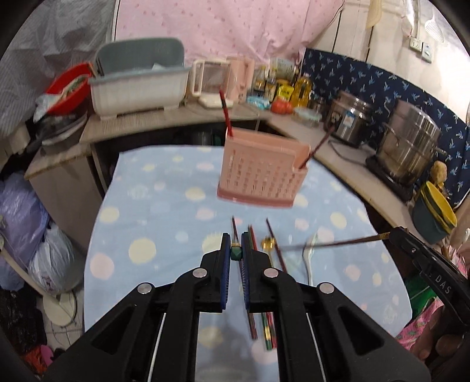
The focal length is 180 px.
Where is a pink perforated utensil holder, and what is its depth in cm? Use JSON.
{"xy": [264, 173], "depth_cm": 36.1}
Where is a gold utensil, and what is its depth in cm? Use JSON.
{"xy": [268, 244], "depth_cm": 32.3}
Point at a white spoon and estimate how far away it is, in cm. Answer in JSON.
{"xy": [307, 259], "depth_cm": 31.1}
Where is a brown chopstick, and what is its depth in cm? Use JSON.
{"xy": [328, 243], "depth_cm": 35.2}
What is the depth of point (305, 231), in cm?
37.1
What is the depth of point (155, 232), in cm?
30.9
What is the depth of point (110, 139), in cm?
52.5
